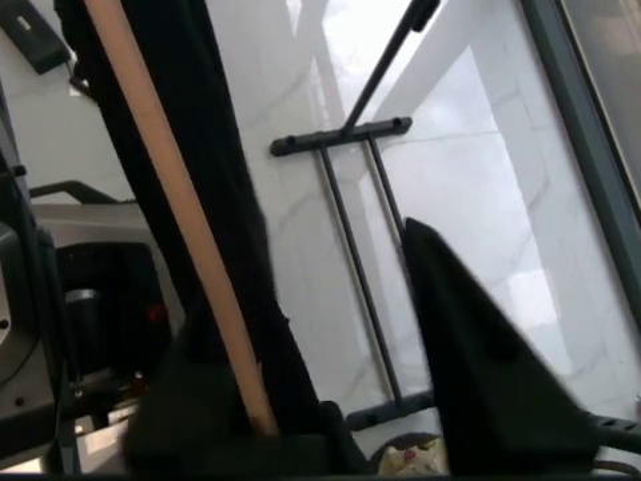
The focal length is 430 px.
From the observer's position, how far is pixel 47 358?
13.05 inches

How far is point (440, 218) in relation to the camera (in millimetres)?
1238

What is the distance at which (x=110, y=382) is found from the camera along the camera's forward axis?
0.74 meters

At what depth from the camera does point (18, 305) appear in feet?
1.05

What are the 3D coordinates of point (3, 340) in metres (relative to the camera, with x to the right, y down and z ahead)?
(-0.233, 0.073, 0.303)

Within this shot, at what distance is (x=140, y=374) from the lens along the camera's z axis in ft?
2.46

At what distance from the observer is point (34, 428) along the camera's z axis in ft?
1.02

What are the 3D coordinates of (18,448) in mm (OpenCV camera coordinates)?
(-226, 155, 307)

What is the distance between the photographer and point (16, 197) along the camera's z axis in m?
0.36

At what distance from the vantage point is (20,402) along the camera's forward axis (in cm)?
31.7

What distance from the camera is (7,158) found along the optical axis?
0.36 metres
